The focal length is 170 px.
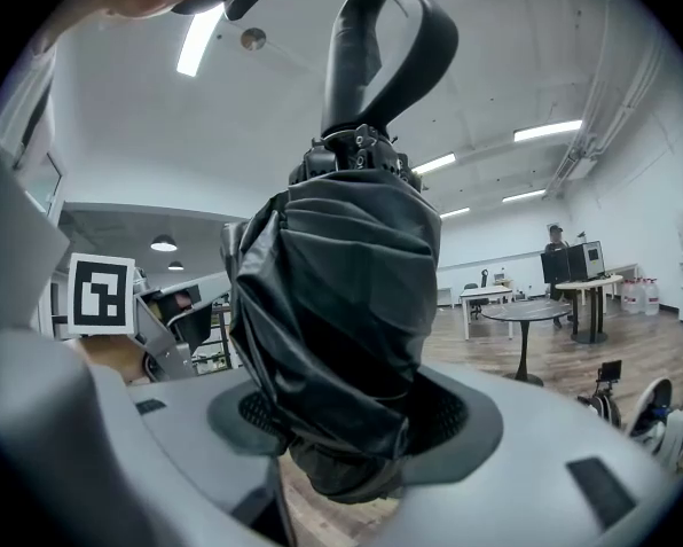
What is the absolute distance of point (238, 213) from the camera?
7.083 feet

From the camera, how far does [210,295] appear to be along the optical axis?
17.9 centimetres

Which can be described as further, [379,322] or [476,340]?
[476,340]

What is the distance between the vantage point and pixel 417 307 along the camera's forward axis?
74 mm

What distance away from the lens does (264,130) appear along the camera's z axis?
2.291m

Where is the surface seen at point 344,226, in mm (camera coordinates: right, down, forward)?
(1, -20, 73)

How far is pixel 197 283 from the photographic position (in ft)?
0.546

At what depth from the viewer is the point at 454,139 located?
97.98 inches

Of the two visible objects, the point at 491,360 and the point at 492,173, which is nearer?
the point at 491,360

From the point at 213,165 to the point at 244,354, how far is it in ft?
9.596

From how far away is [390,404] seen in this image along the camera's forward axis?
0.242 feet

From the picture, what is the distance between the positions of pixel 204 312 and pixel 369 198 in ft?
0.747

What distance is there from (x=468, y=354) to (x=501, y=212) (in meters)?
5.045

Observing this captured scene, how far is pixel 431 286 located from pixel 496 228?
6679 millimetres

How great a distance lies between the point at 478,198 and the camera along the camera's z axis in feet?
13.975

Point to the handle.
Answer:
[383, 55]

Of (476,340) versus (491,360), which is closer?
(491,360)

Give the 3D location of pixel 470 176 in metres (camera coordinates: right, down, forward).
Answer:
(3.284, -2.498, 3.412)
